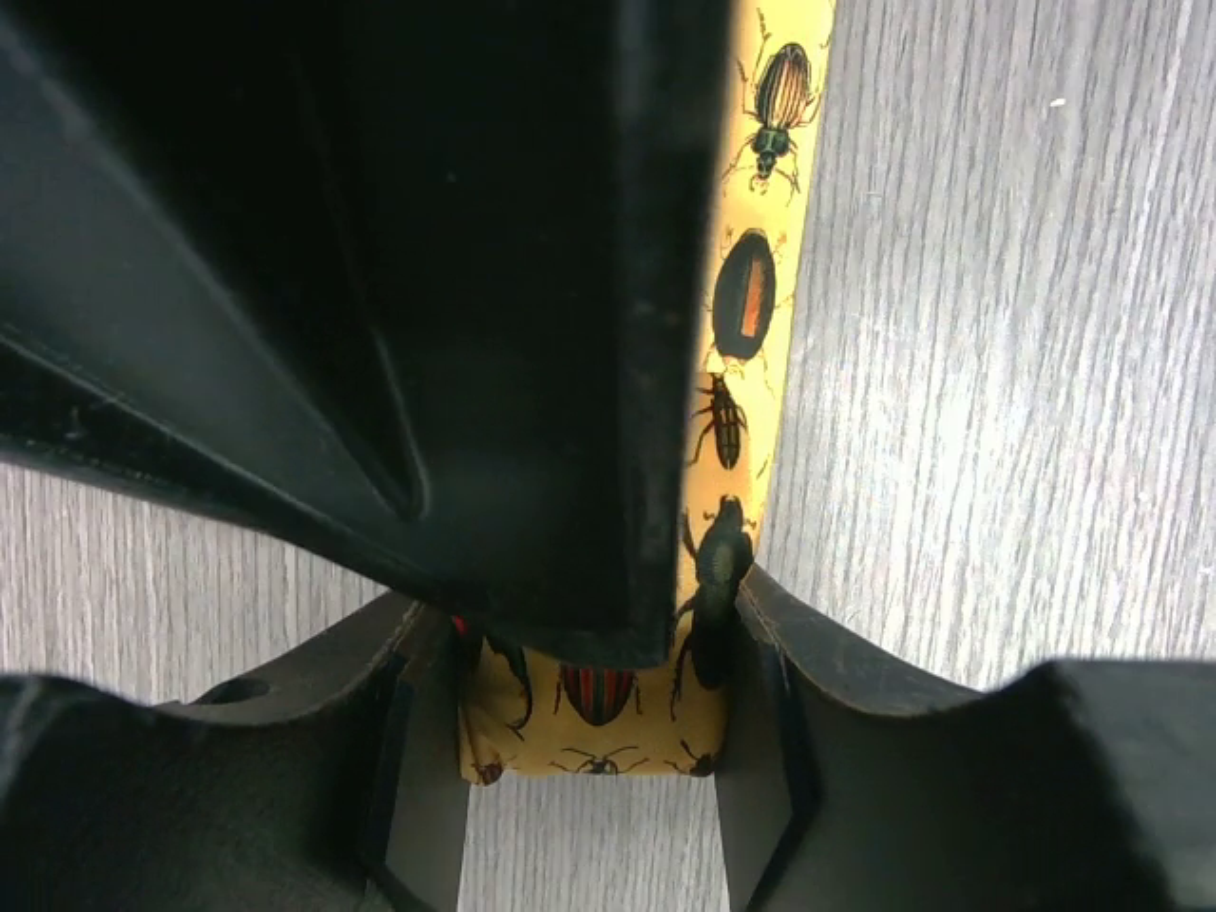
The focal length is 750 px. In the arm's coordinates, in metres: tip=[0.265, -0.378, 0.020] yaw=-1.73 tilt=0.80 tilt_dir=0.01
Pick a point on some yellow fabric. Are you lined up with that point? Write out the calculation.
Yellow fabric: at (521, 722)
Where the gripper would land if lowered vertically: (598, 544)
Offset right in the picture ≈ -0.005 m
Offset up in the picture ≈ -0.019 m
Picture right, in the arm's axes = (cos(yaw), sin(yaw)) = (cos(-1.73), sin(-1.73)) = (-0.159, -0.987)
Picture up, in the arm's axes = (-sin(yaw), cos(yaw)) = (0.987, -0.159)
Move = offset right · picture right + offset up · picture up = -0.005 · (-0.159, -0.987) + (-0.019) · (0.987, -0.159) = (-0.018, 0.008) m
New position = tip + move = (0.265, -0.378) + (-0.018, 0.008) = (0.247, -0.370) m
Length of the move = √((-0.018)² + 0.008²) = 0.01970 m
Lined up (within 0.02 m)? 0.01970 < 0.02, so yes
